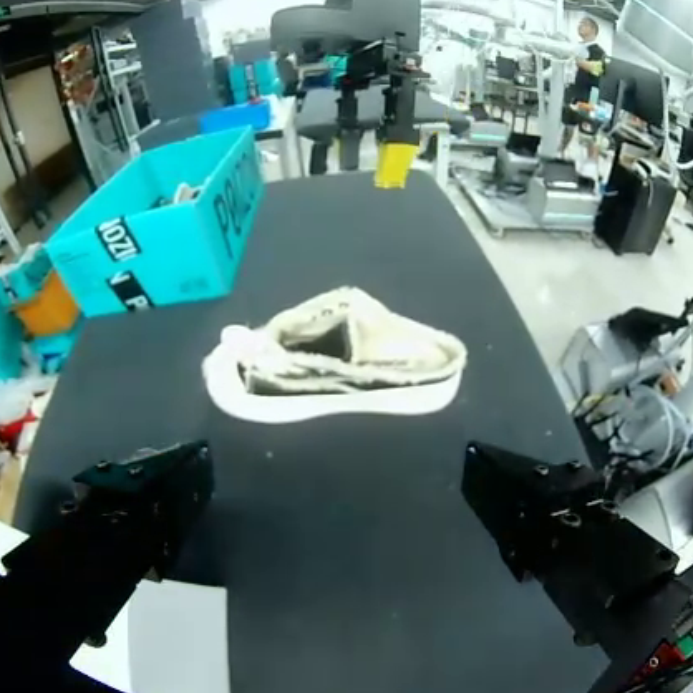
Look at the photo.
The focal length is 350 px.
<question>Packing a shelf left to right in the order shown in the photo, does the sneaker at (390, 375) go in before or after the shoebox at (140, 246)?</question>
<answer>after</answer>
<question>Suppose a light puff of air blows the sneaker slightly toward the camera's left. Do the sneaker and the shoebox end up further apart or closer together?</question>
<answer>closer together</answer>
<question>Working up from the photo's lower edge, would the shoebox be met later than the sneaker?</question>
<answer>yes</answer>
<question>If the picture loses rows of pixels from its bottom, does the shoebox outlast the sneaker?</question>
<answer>yes</answer>
